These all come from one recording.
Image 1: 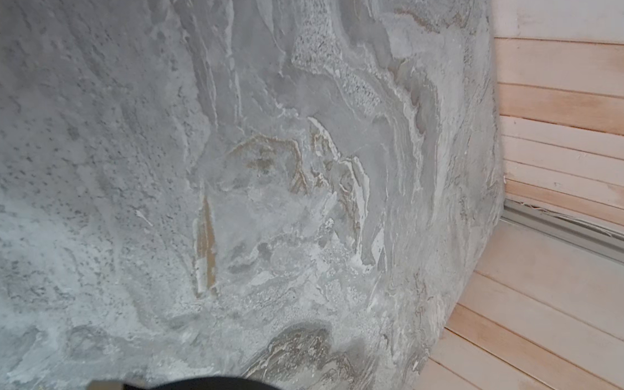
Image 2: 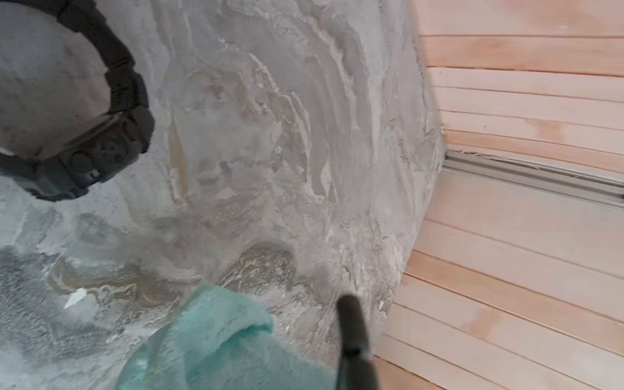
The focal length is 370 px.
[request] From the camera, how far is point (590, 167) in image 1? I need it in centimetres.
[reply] 50.7 cm
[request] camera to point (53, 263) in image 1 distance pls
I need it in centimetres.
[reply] 13.7 cm
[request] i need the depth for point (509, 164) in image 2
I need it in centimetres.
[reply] 74.4 cm
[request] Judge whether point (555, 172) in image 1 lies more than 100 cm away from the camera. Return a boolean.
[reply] false
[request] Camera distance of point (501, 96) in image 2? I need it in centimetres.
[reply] 58.9 cm
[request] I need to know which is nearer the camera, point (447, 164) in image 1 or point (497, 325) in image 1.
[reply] point (447, 164) in image 1
